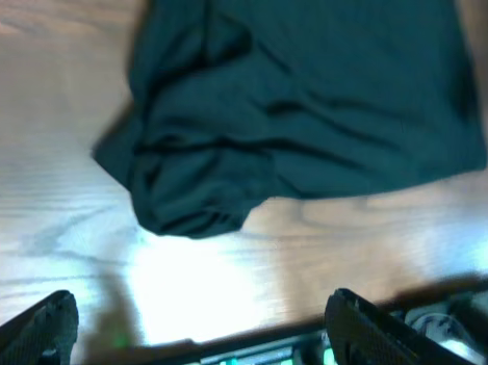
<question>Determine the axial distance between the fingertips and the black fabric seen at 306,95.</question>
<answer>0.329 m</answer>
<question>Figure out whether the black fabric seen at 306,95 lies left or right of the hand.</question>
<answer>right</answer>
